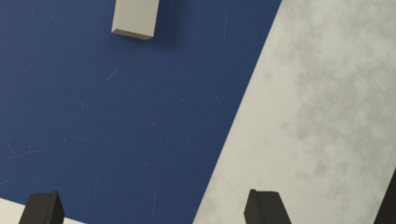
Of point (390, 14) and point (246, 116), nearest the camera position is point (246, 116).
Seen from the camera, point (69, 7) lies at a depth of 25.3 cm.
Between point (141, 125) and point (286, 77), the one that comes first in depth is point (141, 125).
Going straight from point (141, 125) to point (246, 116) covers 9.3 cm.
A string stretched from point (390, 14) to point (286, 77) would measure 12.5 cm.
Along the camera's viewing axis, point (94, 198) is 27.0 cm out.
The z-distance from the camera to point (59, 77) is 25.3 cm.
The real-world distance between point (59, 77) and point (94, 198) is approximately 9.6 cm.
